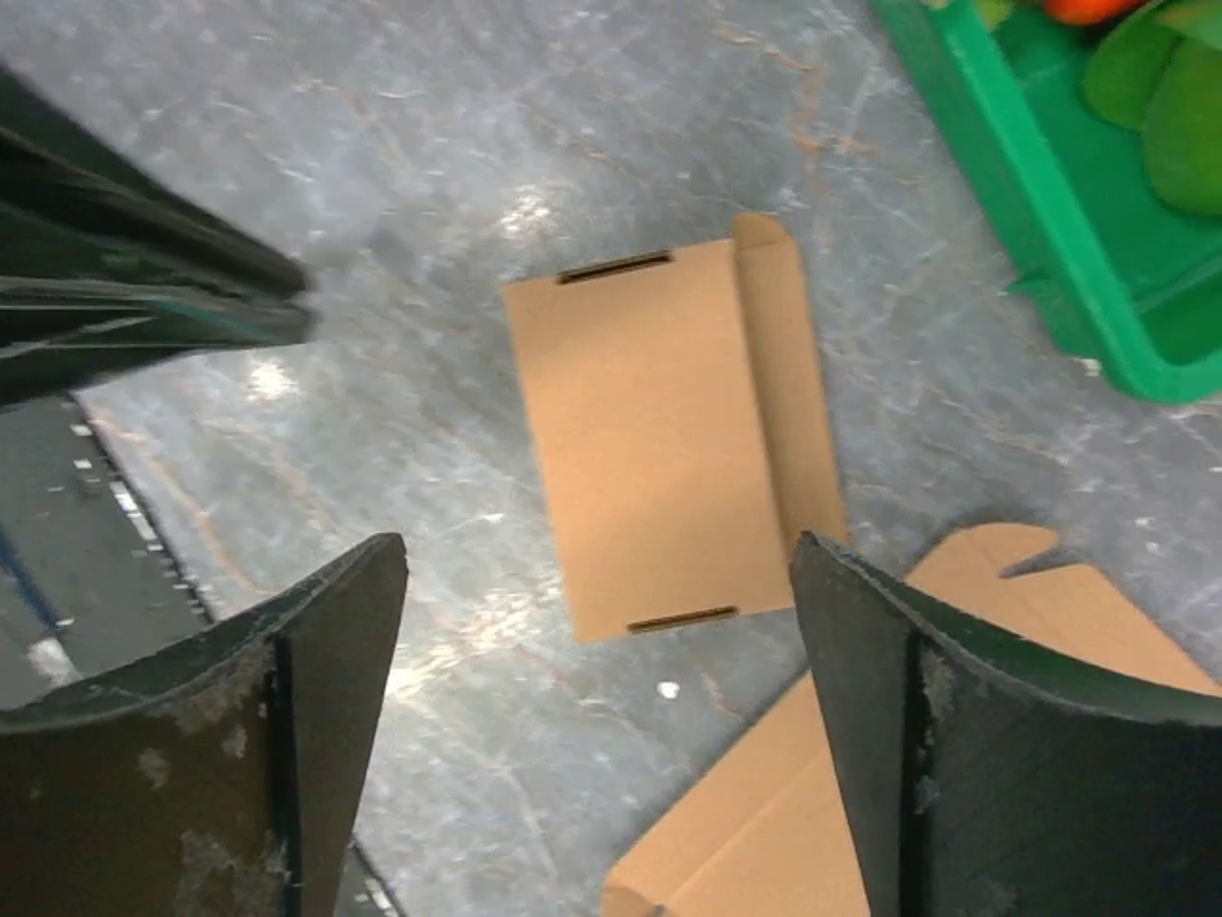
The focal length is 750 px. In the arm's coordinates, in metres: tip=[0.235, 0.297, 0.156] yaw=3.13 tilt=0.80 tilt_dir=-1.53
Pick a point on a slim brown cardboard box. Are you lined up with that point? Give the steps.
Slim brown cardboard box: pixel (757, 841)
Going straight down, the gripper lands at: (614, 483)
Offset right in the image ≈ 0.057 m
Offset up in the image ≈ -0.151 m
Image right, in the arm's axes = (cos(yaw), sin(yaw)) = (cos(3.13), sin(3.13)) = (-1.000, 0.012)
Image up, in the arm's axes = (-sin(yaw), cos(yaw)) = (-0.012, -1.000)
Move = offset right × image right + offset up × image up = 0.057 × (-1.000, 0.012) + (-0.151) × (-0.012, -1.000) = (-0.055, 0.152) m
Target = tip + move = (0.235, 0.297) + (-0.055, 0.152) = (0.180, 0.449) m
Distance to move = √((-0.055)² + 0.152²) = 0.162 m
Lined up (within 0.02 m)? 0.162 ≥ 0.02, so no
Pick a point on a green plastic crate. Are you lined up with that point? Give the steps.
Green plastic crate: pixel (1072, 218)
Going straight down, the gripper lands at: (614, 483)
Offset right in the image ≈ 0.133 m
Offset up in the image ≈ 0.081 m
Image right, in the arm's axes = (cos(yaw), sin(yaw)) = (cos(3.13), sin(3.13)) = (-1.000, 0.012)
Image up, in the arm's axes = (-sin(yaw), cos(yaw)) = (-0.012, -1.000)
Move = offset right × image right + offset up × image up = 0.133 × (-1.000, 0.012) + 0.081 × (-0.012, -1.000) = (-0.134, -0.079) m
Target = tip + move = (0.235, 0.297) + (-0.134, -0.079) = (0.101, 0.218) m
Distance to move = √((-0.134)² + (-0.079)²) = 0.156 m
Lined up (within 0.02 m)? 0.156 ≥ 0.02, so no
